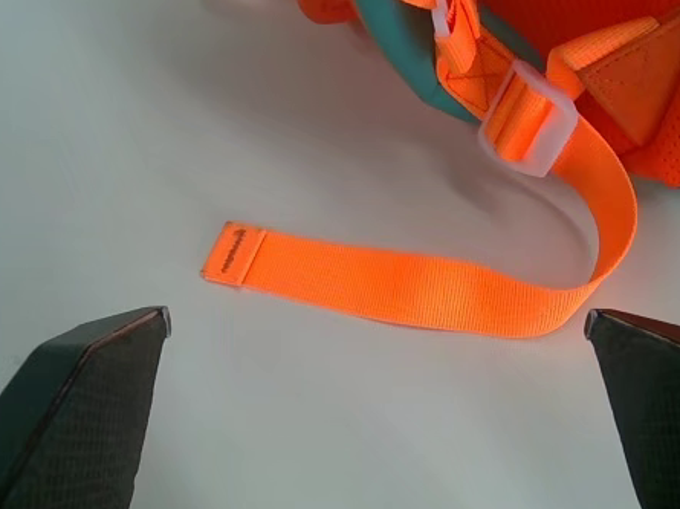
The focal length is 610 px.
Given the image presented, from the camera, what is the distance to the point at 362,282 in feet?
0.674

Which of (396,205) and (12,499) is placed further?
(396,205)

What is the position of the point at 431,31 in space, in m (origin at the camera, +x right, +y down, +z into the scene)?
(0.031, -0.074, 0.203)

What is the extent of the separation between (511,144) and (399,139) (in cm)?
5.9

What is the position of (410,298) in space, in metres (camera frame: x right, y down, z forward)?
(0.023, 0.015, 0.199)

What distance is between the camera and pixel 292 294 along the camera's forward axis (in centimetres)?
20.6

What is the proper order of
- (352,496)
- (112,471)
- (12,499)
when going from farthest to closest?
(352,496) → (112,471) → (12,499)

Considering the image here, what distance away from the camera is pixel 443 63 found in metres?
0.205

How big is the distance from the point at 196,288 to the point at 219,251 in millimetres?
16

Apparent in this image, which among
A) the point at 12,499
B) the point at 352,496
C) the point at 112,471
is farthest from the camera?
the point at 352,496

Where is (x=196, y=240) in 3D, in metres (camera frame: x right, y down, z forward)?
(-0.053, -0.005, 0.224)

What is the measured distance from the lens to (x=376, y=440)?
0.574ft

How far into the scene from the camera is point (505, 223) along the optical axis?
0.215 m

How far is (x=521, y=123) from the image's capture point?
0.610 ft

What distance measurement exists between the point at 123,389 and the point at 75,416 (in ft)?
0.049

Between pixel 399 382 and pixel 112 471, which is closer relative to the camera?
pixel 112 471

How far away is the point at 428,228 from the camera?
0.713 ft

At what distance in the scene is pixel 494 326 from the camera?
18.8cm

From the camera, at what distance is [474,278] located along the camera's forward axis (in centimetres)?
19.7

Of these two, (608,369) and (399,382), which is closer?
(608,369)

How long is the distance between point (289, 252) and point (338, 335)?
0.037 metres

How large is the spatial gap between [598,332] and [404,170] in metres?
0.140
